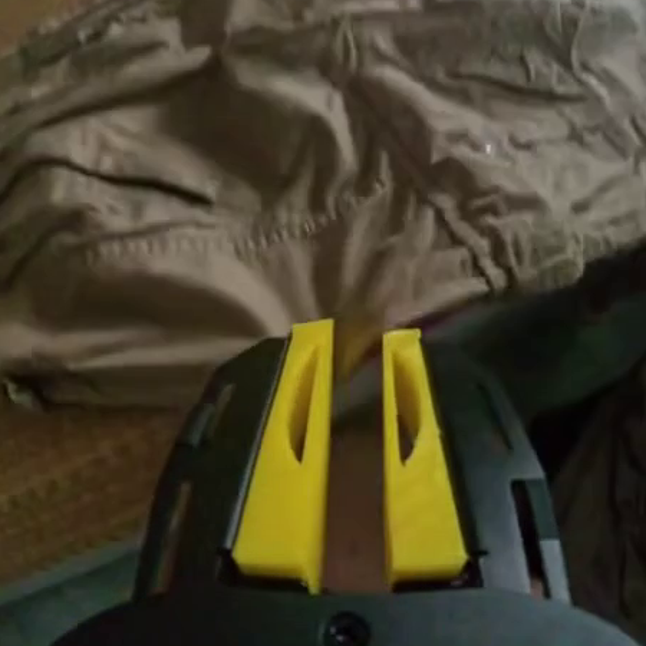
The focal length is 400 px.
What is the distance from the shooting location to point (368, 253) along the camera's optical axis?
0.742 feet

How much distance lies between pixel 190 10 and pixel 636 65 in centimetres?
48.1

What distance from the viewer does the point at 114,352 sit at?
21.3 centimetres

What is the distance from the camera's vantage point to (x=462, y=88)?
0.867 ft

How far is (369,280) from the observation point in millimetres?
221

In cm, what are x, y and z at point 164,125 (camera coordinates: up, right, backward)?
(14.3, -11.9, -26.6)

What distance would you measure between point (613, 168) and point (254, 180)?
0.908 feet

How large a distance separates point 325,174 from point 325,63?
0.319 feet

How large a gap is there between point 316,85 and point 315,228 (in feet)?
0.37

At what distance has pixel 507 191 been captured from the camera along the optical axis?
0.23m

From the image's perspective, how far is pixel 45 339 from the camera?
0.699 feet

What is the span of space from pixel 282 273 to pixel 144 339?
8.7cm

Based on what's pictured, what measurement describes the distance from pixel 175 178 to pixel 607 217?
0.30 metres

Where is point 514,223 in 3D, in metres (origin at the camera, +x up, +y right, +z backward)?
(0.060, 0.113, -0.219)

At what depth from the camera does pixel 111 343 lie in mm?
214

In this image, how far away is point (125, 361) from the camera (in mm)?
211

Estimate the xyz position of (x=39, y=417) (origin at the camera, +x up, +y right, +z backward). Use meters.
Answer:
(-0.058, -0.178, -0.216)

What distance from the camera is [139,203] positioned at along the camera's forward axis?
0.760ft
